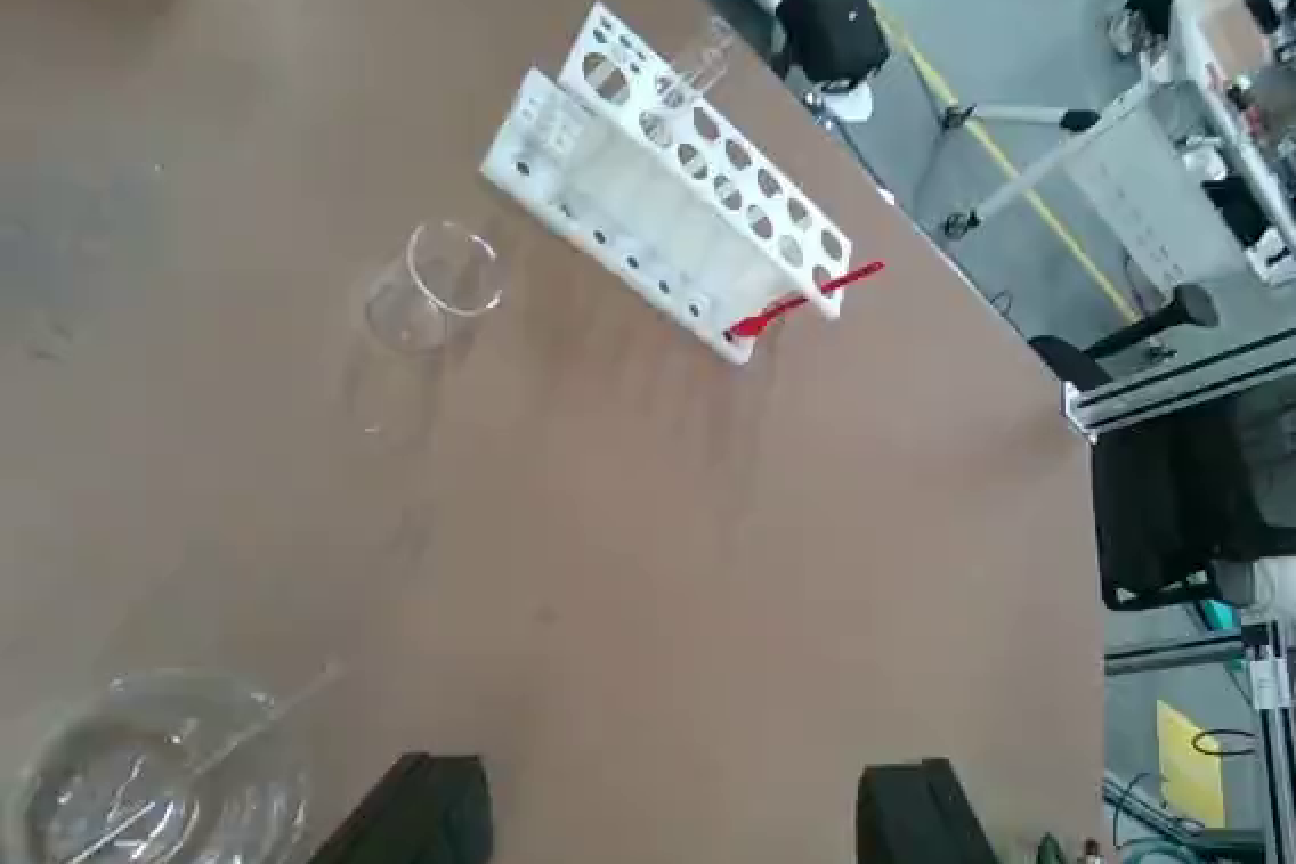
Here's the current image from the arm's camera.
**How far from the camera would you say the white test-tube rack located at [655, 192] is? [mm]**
527 mm.

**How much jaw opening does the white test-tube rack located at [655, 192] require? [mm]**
118 mm.

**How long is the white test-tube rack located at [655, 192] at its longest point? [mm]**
213 mm.

